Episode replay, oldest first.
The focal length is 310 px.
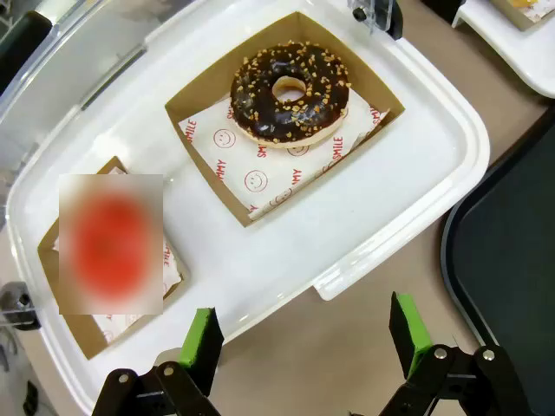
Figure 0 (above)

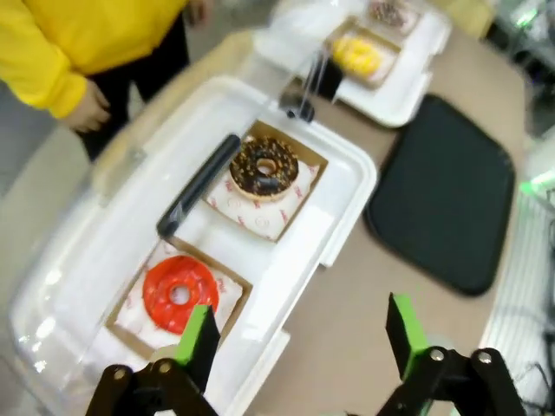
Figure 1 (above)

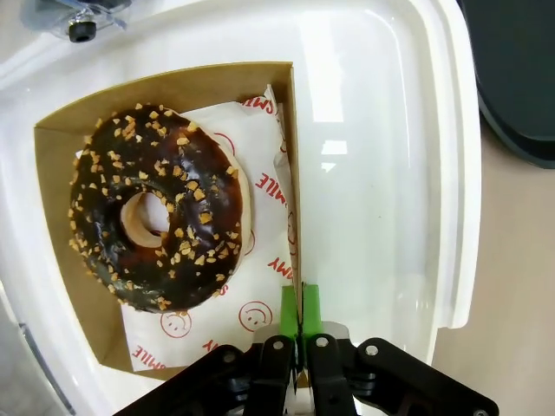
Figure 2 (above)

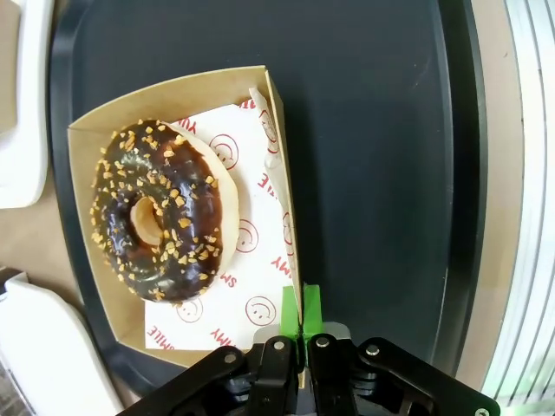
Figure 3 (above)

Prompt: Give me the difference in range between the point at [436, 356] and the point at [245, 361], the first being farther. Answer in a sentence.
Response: The offset in depth of the point at [436, 356] relative to the point at [245, 361] is 3 in.

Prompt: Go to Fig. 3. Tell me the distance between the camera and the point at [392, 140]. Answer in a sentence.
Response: The estimated depth of the point at [392, 140] from the camera is 6 in.

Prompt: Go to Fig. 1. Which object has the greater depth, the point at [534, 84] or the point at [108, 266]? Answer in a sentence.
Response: Of the point at [534, 84] and the point at [108, 266], the one farther from the camera is the point at [534, 84].

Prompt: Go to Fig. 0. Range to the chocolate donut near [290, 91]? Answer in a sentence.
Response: The camera depth at the chocolate donut near [290, 91] is 9 in.

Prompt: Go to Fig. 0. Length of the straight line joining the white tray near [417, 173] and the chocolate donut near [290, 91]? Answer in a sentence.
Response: As the crow flies, the white tray near [417, 173] to the chocolate donut near [290, 91] is 5 in.

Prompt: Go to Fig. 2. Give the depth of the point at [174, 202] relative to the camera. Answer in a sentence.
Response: In camera coordinates, the point at [174, 202] has a depth of 5 in.

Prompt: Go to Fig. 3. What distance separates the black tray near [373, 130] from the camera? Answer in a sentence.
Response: The black tray near [373, 130] has a depth from the camera of 6 in.

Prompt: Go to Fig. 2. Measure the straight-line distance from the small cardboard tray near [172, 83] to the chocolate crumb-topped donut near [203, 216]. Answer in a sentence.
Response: Between the small cardboard tray near [172, 83] and the chocolate crumb-topped donut near [203, 216], the distance is 2 in.

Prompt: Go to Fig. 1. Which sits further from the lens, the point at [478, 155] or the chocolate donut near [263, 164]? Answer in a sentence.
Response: Of the chocolate donut near [263, 164] and the point at [478, 155], the one farther from the camera is the point at [478, 155].

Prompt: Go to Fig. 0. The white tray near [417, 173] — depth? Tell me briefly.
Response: The white tray near [417, 173] sits 9 in from the camera.

